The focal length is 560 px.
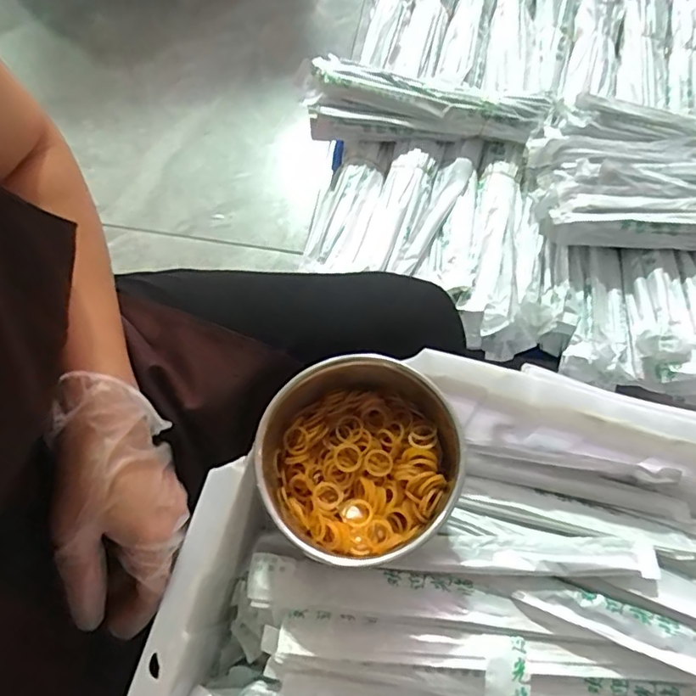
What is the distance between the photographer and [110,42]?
1.154 metres

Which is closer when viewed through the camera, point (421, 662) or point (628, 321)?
point (421, 662)

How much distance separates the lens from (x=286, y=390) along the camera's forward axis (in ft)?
1.240

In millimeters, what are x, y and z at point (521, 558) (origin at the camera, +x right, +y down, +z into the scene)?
(118, 144, 378)

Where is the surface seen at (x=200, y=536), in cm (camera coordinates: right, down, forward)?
(-9.1, 11.7, 34.5)

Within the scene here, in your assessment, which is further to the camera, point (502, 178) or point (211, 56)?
point (211, 56)

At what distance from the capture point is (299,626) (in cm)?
36.9

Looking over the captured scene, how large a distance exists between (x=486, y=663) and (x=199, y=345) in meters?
0.281

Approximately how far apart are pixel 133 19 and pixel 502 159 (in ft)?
3.082

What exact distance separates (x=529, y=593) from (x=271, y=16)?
1.166 meters

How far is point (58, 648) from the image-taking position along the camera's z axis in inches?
13.13

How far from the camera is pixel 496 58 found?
732mm

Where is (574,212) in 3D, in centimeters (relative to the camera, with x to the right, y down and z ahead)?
(22.6, -13.5, 55.5)

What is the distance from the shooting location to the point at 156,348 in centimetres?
37.4

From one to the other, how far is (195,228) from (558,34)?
0.601 metres

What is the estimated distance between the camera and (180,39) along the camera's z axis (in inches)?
44.70

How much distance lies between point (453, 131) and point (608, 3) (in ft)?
1.060

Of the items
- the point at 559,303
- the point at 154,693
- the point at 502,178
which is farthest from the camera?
the point at 502,178

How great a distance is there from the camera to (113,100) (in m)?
1.074

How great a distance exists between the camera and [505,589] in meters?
0.382

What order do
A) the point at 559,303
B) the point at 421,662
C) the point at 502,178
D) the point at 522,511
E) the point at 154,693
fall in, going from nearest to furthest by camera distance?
the point at 154,693 < the point at 421,662 < the point at 522,511 < the point at 559,303 < the point at 502,178

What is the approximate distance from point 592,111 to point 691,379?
310mm
